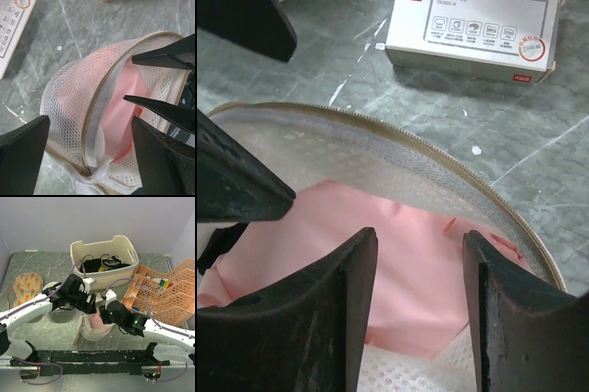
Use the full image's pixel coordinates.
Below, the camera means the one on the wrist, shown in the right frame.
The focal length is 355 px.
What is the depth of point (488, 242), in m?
0.127
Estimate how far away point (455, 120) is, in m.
0.269
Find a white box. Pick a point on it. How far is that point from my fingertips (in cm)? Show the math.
Where the fingertips would meet: at (419, 239), depth ≈ 14.9 cm
White box: at (472, 36), depth ≈ 23.8 cm
Ahead = object depth − fingertip depth = 23.8 − 14.9 = 8.9 cm
Right of the fingertips ≈ 3.3 cm
Down from the fingertips ≈ -12.5 cm
Straight-line distance = √(ahead² + right² + down²) = √(8.9² + 3.3² + (-12.5)²) = 15.7 cm
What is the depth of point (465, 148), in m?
0.267
